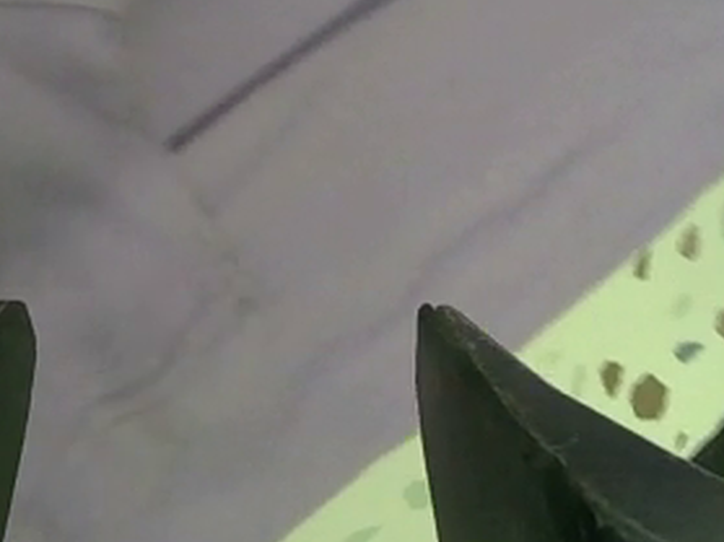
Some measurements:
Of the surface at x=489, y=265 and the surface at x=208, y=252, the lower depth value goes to the surface at x=208, y=252.
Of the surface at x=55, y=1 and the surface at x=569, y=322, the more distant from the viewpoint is the surface at x=569, y=322.
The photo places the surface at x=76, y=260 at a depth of 0.219 meters.
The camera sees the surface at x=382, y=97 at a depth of 0.249 meters.
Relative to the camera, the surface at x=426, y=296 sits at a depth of 0.276 meters.
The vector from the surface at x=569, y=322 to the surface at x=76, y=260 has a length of 0.154 meters.
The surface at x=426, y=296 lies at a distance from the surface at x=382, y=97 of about 0.058 meters.
